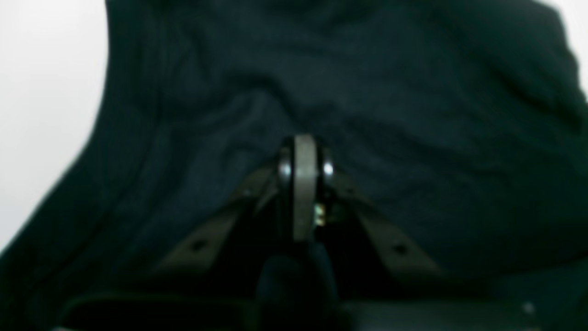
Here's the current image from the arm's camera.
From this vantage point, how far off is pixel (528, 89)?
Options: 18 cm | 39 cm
18 cm

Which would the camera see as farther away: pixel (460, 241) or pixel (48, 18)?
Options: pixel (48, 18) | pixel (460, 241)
pixel (460, 241)

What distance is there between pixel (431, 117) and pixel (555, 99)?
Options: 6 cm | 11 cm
11 cm

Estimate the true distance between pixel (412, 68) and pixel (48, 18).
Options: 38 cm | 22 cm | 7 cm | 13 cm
22 cm

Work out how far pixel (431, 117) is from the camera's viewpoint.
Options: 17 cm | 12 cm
17 cm

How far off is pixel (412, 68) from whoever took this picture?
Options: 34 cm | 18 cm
18 cm

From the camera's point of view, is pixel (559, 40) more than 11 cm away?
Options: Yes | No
Yes

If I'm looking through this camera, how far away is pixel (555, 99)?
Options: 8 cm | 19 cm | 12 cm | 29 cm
19 cm

